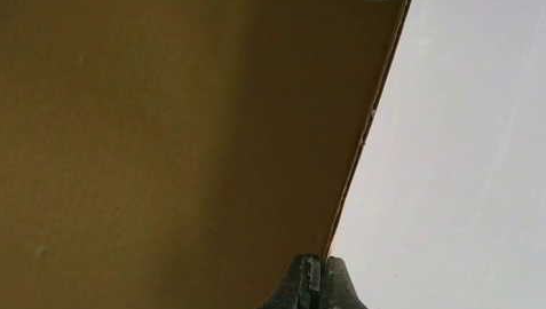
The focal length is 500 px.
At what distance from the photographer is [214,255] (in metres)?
0.165

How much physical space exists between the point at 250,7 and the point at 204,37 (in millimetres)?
17

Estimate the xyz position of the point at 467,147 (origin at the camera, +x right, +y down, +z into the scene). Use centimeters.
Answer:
(23.0, -0.9, 56.6)

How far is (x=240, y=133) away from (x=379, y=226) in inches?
19.36

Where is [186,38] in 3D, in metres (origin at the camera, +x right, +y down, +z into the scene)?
(-0.027, -0.036, 0.165)

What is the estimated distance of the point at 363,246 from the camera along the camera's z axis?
0.633 metres

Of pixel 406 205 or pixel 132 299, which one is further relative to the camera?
pixel 406 205

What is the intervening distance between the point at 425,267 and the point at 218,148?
0.514 meters

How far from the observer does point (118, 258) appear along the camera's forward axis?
0.565 ft

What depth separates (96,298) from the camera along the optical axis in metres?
0.174

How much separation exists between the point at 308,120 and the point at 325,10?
33 millimetres

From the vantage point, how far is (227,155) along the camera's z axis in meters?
0.163

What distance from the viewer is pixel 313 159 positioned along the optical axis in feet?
0.511

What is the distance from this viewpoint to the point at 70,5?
0.171 m

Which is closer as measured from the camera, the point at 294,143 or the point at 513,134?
the point at 294,143

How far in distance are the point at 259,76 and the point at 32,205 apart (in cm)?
8.7

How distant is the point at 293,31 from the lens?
156mm

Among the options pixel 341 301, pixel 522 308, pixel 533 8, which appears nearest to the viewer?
pixel 341 301

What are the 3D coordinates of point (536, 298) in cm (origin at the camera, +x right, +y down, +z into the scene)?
(32.4, 17.6, 56.4)

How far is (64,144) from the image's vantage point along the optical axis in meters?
0.172

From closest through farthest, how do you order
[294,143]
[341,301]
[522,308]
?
1. [341,301]
2. [294,143]
3. [522,308]

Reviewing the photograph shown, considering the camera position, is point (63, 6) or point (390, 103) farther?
point (390, 103)

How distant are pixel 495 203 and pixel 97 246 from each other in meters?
0.508
